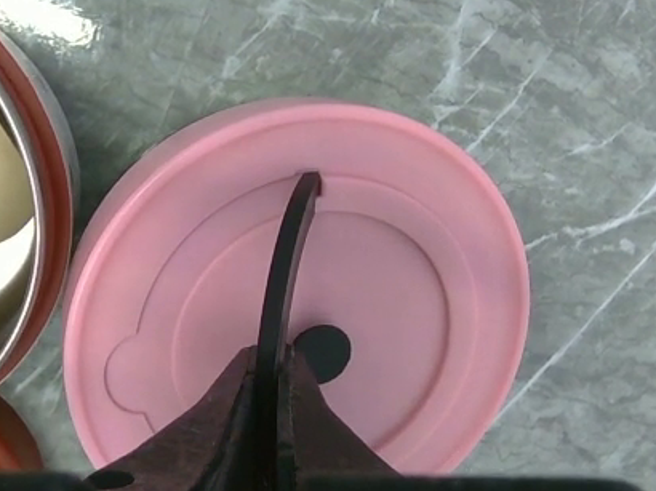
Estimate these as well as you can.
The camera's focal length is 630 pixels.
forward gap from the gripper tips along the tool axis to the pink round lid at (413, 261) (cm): 2
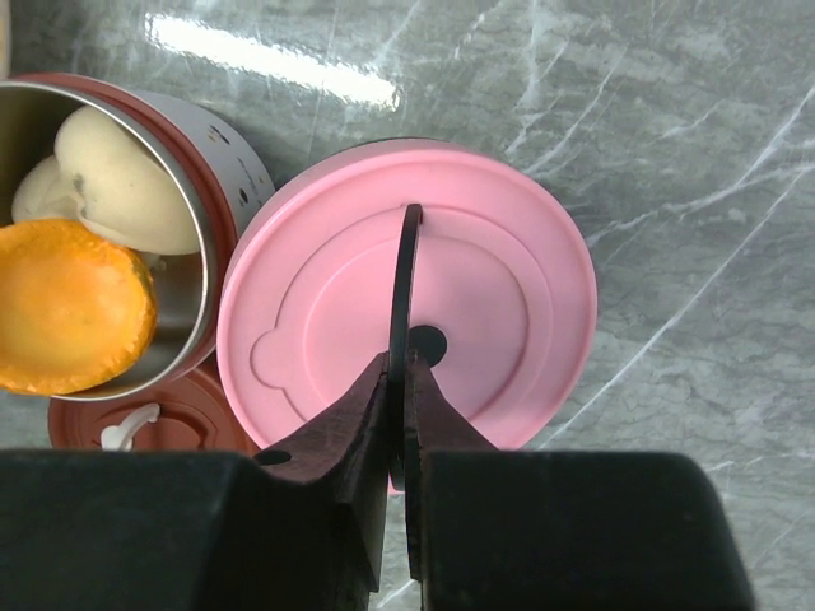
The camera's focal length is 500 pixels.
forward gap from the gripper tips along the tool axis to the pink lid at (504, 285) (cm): 3
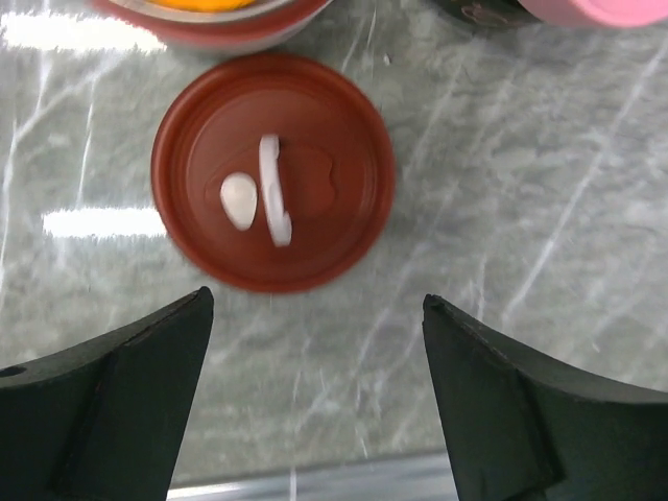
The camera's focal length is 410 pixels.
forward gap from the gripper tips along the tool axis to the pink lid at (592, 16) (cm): 6
